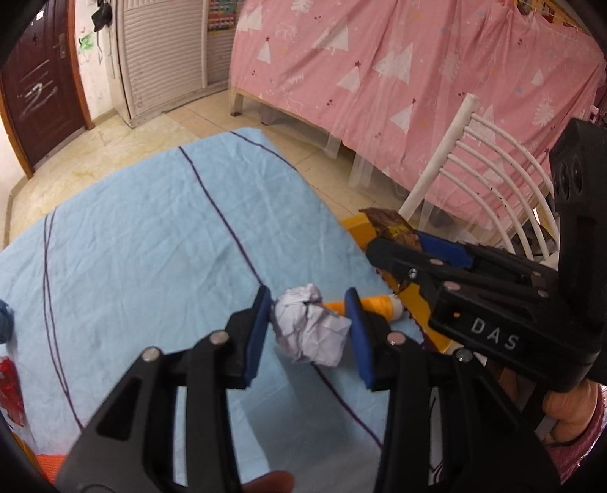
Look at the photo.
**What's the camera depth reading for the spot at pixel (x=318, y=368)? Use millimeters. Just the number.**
115

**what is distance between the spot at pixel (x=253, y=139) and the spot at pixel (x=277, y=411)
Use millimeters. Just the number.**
223

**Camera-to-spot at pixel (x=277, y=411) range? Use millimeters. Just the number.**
97

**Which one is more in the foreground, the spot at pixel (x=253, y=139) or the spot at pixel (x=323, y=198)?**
spot at pixel (x=253, y=139)

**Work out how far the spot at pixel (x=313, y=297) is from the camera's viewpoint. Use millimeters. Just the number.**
103

